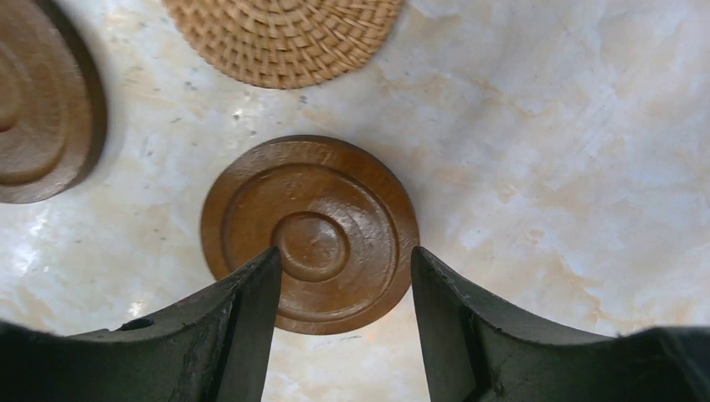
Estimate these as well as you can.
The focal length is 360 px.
What's the camera's distance to the brown coaster @ (306,197)? Answer in m. -> 0.170 metres
am i left of the brown coaster @ (306,197) -> No
